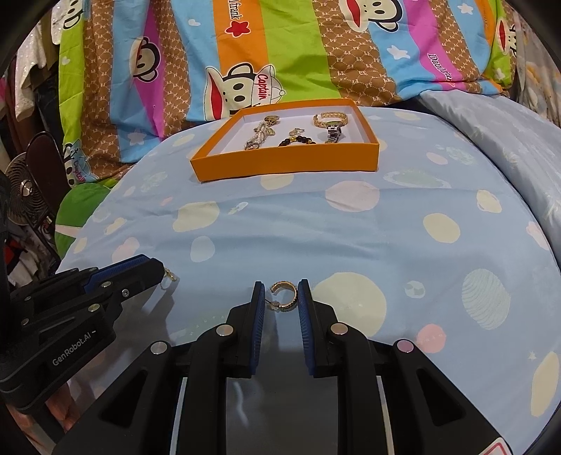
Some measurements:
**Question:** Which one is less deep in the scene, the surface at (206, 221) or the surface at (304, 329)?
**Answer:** surface at (304, 329)

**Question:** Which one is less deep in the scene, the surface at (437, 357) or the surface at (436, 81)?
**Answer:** surface at (437, 357)

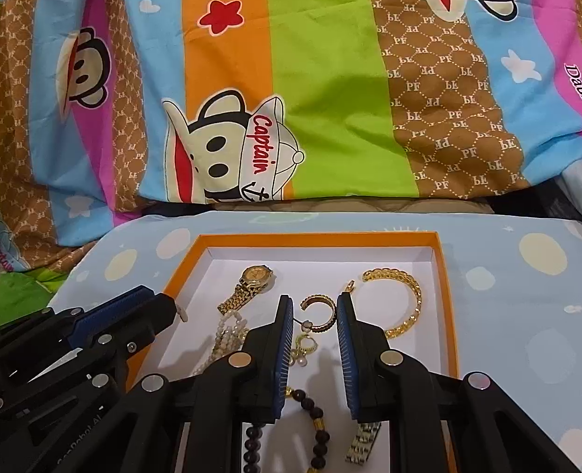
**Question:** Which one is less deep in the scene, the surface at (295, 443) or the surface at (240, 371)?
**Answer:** surface at (240, 371)

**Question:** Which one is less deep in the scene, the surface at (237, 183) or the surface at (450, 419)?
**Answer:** surface at (450, 419)

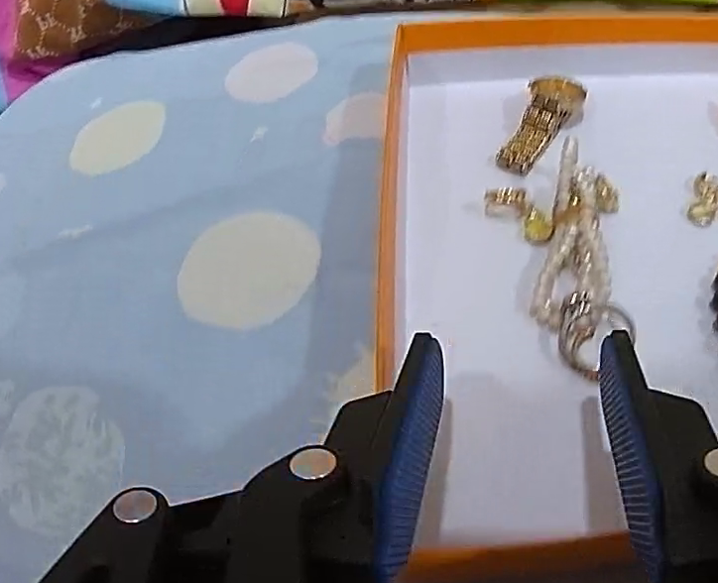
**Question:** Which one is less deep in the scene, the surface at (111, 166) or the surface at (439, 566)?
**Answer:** surface at (439, 566)

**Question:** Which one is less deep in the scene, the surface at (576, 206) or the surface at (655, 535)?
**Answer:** surface at (655, 535)

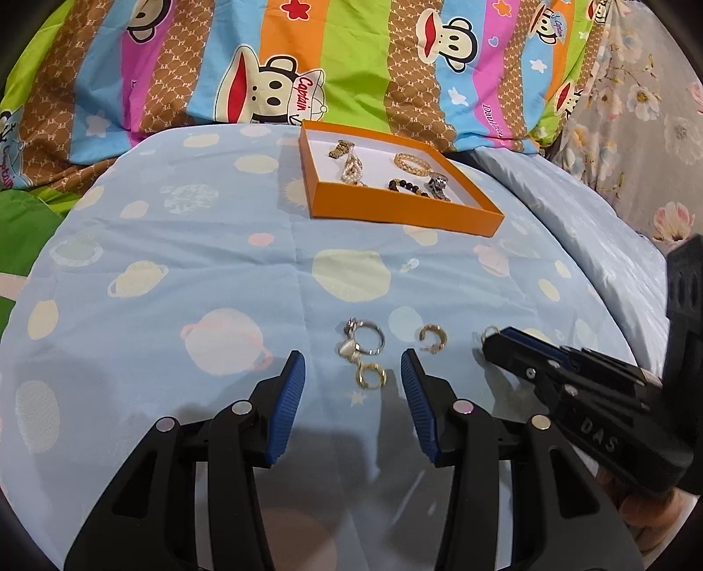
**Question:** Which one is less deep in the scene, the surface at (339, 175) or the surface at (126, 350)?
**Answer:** surface at (126, 350)

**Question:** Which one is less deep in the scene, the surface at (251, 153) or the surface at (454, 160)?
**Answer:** surface at (251, 153)

